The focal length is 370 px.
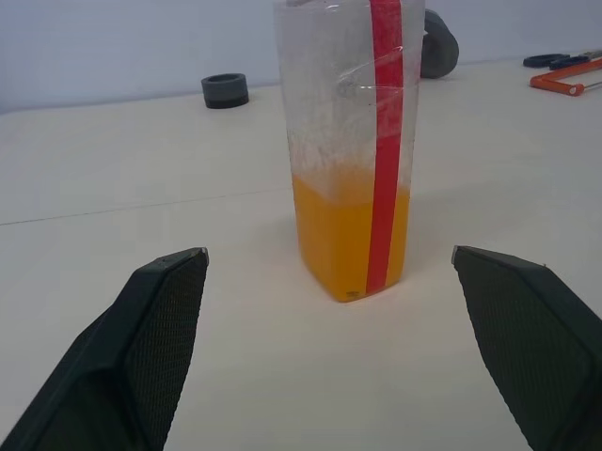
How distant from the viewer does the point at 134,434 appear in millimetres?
63

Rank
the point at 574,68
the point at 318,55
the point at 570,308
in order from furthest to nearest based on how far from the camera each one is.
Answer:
the point at 574,68 > the point at 318,55 > the point at 570,308

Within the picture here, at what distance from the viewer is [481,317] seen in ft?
0.295

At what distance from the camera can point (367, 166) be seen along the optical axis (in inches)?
6.19

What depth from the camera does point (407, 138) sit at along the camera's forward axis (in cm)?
15.8

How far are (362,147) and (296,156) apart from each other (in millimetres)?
41

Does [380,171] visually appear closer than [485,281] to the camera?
No

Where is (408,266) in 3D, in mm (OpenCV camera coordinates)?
(59, 24, 214)

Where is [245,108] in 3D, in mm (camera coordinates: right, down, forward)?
(-84, -164, 524)

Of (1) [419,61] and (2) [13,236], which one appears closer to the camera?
(1) [419,61]

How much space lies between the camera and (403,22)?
5.28 inches

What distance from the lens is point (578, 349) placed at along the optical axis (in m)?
0.060

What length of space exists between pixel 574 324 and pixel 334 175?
10.8cm

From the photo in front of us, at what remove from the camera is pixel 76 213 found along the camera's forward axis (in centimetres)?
30.2

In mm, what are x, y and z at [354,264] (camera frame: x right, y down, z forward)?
(23, 19, 181)

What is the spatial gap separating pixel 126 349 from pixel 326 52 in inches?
4.70

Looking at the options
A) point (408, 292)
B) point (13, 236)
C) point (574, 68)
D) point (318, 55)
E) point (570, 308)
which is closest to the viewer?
point (570, 308)

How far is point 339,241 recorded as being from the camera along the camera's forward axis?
0.569 feet

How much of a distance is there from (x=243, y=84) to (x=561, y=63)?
18.23 inches

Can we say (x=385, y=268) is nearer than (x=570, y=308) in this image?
No

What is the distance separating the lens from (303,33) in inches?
5.61

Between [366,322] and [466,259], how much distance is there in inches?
3.65
